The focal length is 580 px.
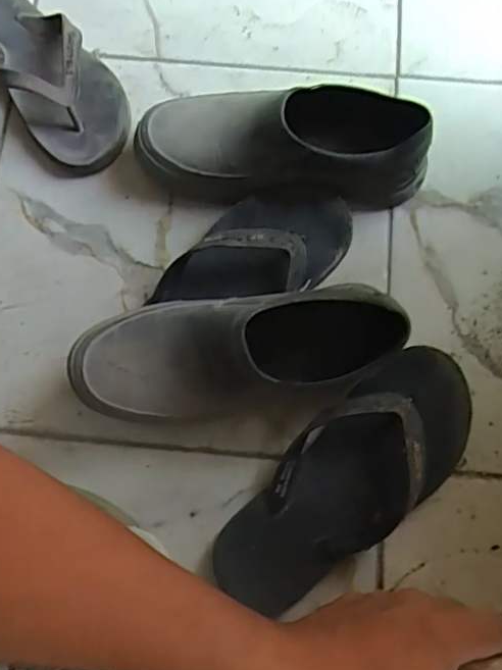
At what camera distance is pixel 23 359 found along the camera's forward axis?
1.740 ft

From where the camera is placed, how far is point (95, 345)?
45.0 centimetres

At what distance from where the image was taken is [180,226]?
0.563 metres

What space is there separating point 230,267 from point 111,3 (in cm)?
39.0

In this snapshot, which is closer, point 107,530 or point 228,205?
point 107,530

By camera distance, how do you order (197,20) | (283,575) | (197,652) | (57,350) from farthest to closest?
(197,20) → (57,350) → (283,575) → (197,652)

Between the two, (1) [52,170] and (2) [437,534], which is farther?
(1) [52,170]

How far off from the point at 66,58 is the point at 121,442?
363 mm

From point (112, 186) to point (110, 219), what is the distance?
0.035 metres

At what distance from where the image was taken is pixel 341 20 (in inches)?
24.14

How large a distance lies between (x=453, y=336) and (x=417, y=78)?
28.2cm

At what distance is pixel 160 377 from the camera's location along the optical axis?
451 mm

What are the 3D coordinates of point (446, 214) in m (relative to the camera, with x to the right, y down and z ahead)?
(0.192, -0.119, 0.567)

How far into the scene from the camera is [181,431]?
51.6 centimetres

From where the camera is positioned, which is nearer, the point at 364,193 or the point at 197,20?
the point at 364,193

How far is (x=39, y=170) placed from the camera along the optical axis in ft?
1.887

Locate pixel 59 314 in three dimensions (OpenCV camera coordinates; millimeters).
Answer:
(-182, -19, 548)

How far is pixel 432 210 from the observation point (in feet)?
1.856

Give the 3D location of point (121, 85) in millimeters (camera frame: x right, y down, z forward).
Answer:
(-131, -254, 584)

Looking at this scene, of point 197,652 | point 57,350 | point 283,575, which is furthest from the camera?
point 57,350

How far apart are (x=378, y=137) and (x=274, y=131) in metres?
0.090

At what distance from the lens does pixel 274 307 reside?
0.434 meters

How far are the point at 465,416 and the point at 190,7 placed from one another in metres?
0.516
